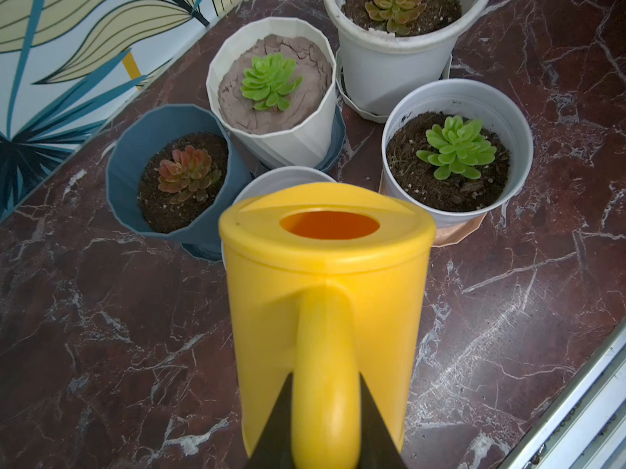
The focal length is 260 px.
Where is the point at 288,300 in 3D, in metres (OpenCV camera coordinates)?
(-0.008, 0.020, 0.087)

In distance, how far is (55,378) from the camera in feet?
1.25

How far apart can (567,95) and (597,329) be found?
11.38 inches

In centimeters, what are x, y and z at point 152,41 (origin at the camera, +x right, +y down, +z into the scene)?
(-27.0, -30.5, 45.2)

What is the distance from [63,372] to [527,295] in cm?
62.0

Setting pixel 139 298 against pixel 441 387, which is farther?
pixel 139 298

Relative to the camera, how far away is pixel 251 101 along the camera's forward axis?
291 millimetres

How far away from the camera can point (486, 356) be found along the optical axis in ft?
1.00

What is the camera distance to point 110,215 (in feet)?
1.38

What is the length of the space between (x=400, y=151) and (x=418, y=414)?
0.930 ft

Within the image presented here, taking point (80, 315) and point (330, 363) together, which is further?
point (80, 315)

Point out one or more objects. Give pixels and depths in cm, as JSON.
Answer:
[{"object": "watering can", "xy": [326, 309], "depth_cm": 7.4}]

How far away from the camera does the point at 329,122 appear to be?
29.5cm

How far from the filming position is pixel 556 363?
291 millimetres

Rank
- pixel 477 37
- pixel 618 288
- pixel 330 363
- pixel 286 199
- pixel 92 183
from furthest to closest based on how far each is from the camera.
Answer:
pixel 92 183 > pixel 477 37 > pixel 618 288 > pixel 286 199 > pixel 330 363

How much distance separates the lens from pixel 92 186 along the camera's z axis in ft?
1.43

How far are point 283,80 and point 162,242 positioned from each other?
27.8 centimetres

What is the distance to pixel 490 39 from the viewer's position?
0.38 meters
